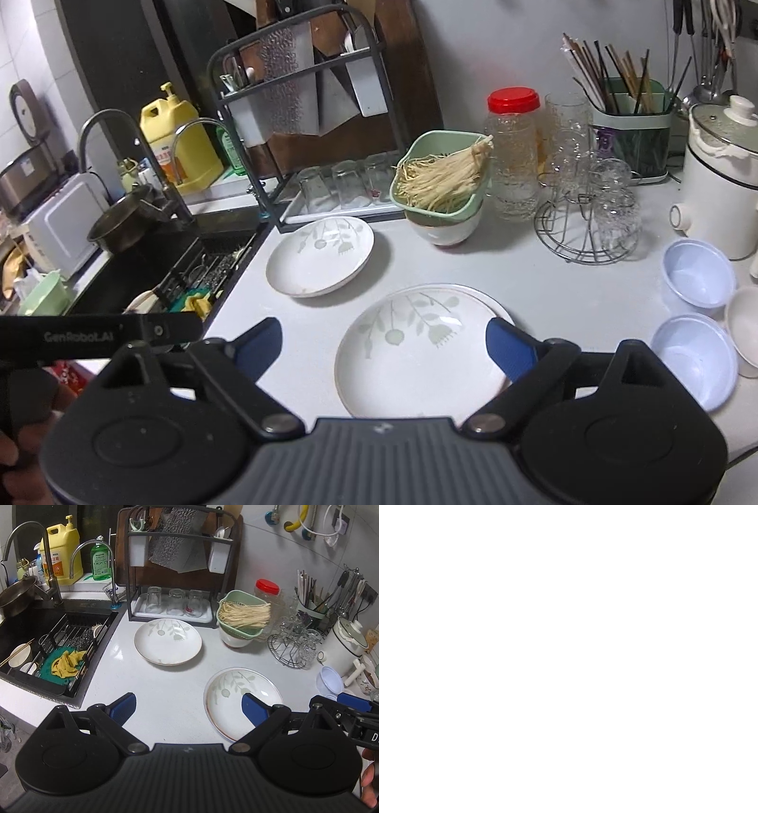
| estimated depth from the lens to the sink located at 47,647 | 50 centimetres |
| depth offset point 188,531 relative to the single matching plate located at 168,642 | -14 centimetres |
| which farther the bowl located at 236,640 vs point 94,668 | The bowl located at 236,640 |
